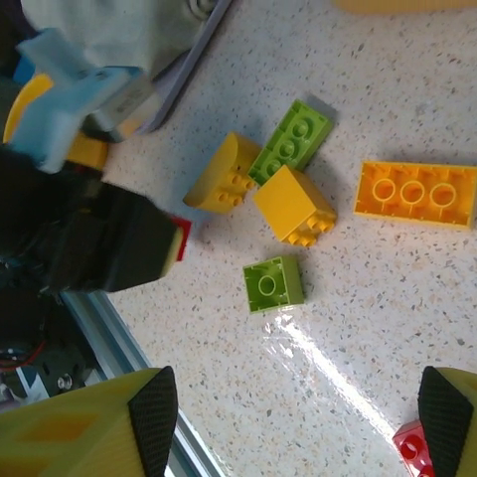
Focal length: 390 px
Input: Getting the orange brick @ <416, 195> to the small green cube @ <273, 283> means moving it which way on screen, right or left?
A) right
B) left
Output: B)
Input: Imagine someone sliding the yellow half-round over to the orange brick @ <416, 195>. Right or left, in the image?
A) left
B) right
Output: B)
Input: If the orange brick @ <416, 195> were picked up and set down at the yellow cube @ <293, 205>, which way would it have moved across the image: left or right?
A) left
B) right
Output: A)
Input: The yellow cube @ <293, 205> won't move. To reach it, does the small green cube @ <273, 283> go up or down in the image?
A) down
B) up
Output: B)
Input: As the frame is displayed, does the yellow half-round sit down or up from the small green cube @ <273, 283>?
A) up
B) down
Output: A)
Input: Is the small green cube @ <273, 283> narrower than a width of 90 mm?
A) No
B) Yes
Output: B)
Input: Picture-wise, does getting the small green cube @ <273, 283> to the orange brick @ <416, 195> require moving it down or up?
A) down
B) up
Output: B)
